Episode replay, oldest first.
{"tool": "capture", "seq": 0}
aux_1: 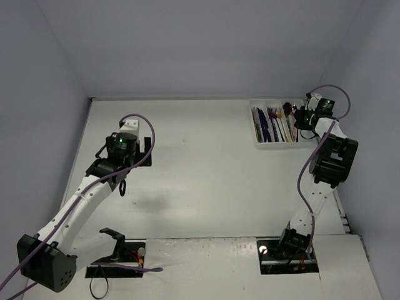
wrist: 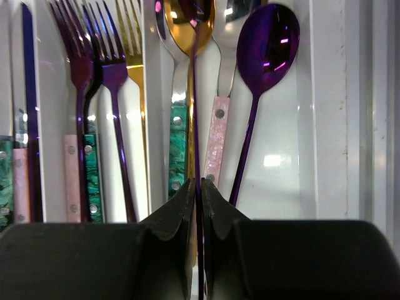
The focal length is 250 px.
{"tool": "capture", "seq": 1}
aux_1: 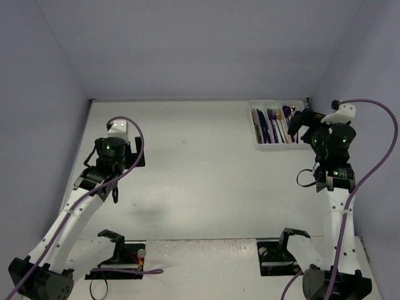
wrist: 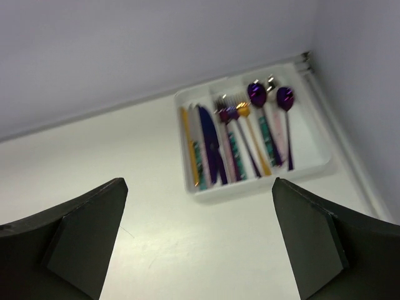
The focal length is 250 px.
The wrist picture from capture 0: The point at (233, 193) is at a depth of 0.178 m.
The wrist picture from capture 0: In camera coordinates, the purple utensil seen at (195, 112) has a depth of 0.180 m.
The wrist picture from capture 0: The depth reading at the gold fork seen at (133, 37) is 0.182 m.
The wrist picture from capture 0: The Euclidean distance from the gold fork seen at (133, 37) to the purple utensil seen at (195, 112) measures 0.073 m.
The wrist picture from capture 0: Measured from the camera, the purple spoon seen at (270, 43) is 0.156 m away.
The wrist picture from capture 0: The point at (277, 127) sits 0.174 m from the camera.
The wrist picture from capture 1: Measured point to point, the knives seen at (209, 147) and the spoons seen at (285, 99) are 0.191 m apart.
